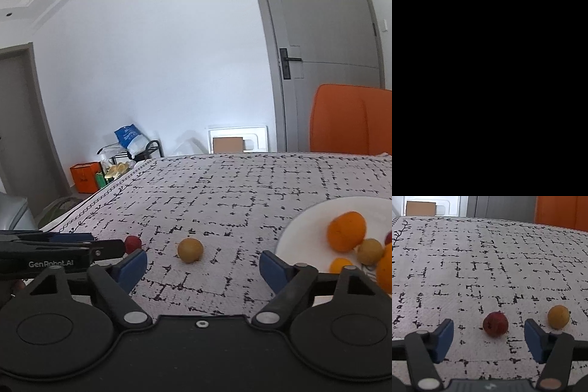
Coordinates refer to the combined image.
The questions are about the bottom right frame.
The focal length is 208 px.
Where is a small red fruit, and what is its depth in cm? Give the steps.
Pixel: (496, 324)
Edge pixels: (489, 313), (502, 335)
Size in pixels = sqrt((502 - 489)^2 + (335 - 313)^2) = 26 px
True size: about 2.4 cm
Distance = focal length * true size / size in pixels = 208 * 2.4 / 26 = 19.2 cm
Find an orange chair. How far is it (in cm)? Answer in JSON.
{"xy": [577, 205], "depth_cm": 79.6}
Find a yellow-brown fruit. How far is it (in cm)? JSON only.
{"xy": [558, 316], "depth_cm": 20.9}
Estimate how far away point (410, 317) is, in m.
0.195
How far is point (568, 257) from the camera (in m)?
0.372
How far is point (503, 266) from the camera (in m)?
0.306
